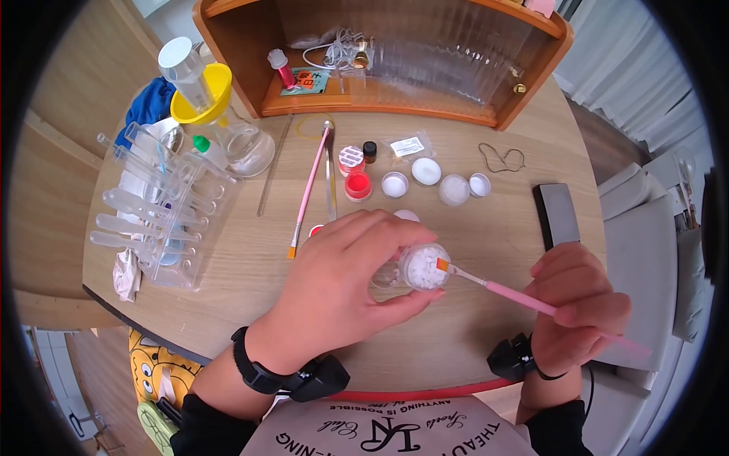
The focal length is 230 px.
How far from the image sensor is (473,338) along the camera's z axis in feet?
0.733

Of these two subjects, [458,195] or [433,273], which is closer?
[433,273]

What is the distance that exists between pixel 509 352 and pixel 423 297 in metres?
0.134

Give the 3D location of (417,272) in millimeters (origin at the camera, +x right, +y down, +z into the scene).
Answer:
(36, 31, 153)

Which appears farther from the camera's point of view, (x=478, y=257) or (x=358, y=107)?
(x=358, y=107)

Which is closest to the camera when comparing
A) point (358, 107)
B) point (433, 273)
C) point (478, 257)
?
point (433, 273)

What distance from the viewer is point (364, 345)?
229 millimetres

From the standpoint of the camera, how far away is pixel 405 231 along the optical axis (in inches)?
5.41

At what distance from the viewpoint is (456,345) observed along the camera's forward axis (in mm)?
223

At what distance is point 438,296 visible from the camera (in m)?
0.150

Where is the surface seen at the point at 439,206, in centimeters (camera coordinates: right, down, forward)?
(8.7, -2.3, 25.9)

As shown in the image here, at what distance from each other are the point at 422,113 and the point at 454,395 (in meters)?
0.357

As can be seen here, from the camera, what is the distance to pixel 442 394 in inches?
8.30

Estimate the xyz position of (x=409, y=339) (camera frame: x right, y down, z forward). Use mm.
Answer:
(49, 121, 228)

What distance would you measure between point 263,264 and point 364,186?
0.143m

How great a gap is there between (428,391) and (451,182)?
24.5 cm

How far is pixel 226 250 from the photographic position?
0.819 feet

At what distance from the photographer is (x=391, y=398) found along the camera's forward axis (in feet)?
0.699

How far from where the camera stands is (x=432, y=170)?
25.7 centimetres

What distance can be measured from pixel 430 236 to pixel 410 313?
2.07 inches

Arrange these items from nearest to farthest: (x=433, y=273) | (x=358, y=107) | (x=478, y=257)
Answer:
(x=433, y=273), (x=478, y=257), (x=358, y=107)

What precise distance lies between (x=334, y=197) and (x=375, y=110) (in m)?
0.130
